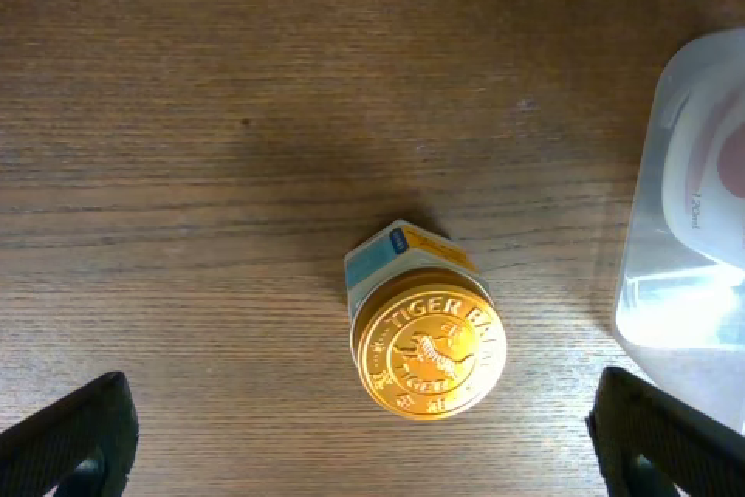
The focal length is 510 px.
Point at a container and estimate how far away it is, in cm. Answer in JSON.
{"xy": [426, 332], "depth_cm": 12.4}
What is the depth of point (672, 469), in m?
0.07
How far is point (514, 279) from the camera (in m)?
0.18
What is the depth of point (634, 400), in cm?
8.2
